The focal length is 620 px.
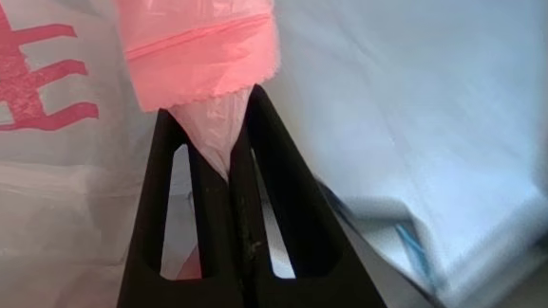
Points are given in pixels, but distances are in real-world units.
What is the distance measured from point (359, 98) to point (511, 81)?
11.53 inches

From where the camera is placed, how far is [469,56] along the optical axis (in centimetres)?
92.8

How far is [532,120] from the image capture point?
42.36 inches

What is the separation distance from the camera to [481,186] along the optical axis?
1077 millimetres

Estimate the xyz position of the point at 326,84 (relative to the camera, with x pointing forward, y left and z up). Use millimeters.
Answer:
(797, -60, 88)

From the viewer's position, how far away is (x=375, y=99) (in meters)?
0.86

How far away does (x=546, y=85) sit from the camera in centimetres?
105.6

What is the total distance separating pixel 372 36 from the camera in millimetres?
807

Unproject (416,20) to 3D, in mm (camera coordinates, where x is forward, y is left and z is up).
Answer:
(840, -177, 174)

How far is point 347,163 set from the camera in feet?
2.88

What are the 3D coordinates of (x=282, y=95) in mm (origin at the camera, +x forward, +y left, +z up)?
(762, -6, 72)

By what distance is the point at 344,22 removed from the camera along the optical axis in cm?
77.2

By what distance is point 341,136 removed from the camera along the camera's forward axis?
849 mm
